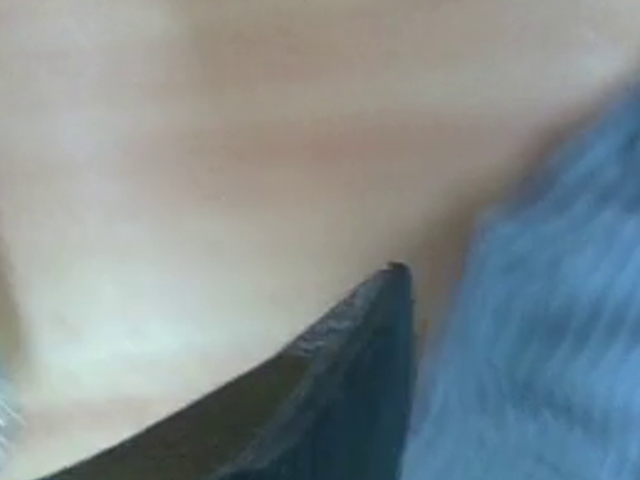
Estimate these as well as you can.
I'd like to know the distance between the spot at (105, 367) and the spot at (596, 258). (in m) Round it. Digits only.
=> 0.12
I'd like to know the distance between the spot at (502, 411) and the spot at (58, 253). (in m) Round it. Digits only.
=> 0.12
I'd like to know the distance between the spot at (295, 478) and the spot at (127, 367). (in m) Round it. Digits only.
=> 0.19
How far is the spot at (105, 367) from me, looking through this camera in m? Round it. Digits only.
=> 0.27
